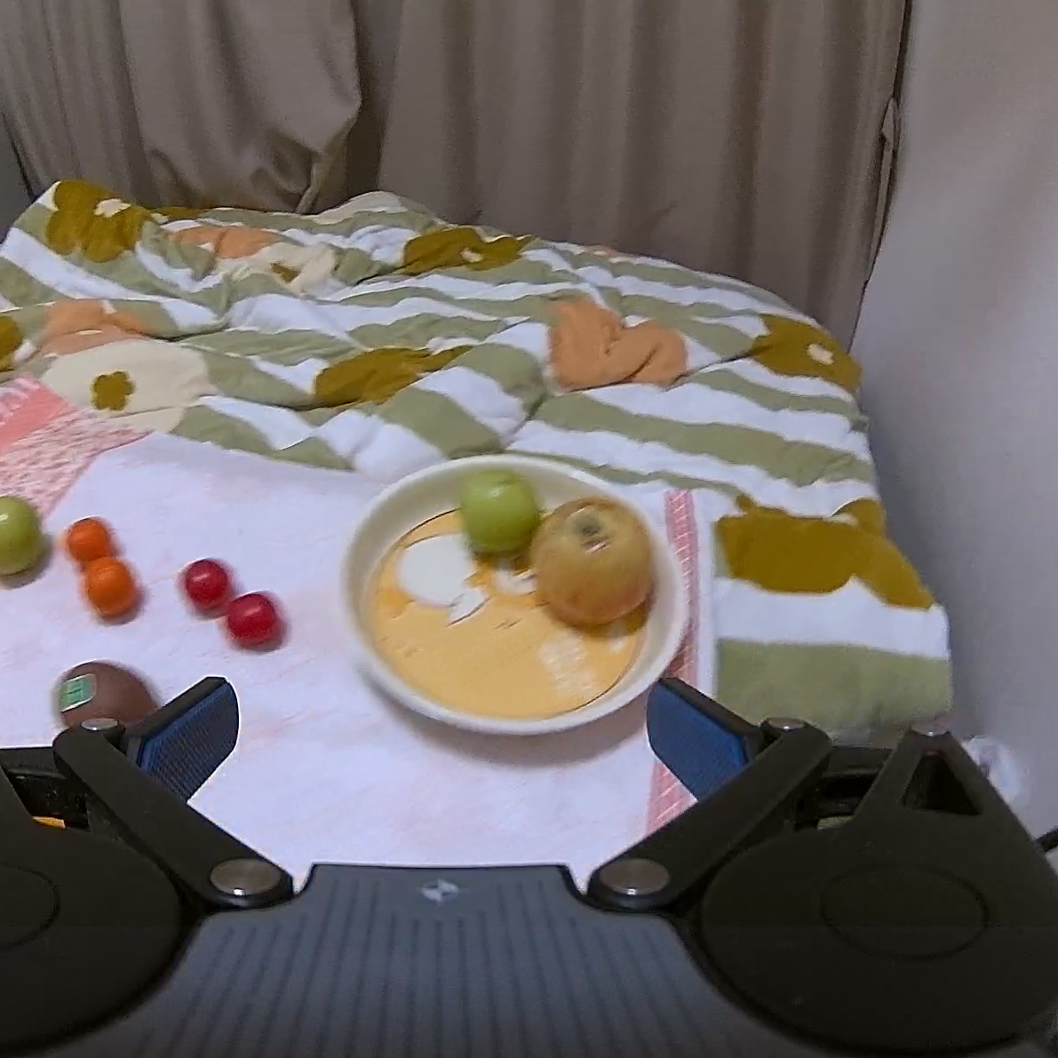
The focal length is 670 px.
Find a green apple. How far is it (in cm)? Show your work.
Position in the image: (499, 508)
Opposite edges: (500, 470), (500, 554)
Span in pixels = 554 - 470 = 84 px
Real span ~ 5.0 cm
Distance = focal length * real span / span in pixels = 670 * 5.0 / 84 = 39.9 cm
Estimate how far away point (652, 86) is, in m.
1.060
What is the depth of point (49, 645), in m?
0.367
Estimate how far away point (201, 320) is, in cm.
100.8
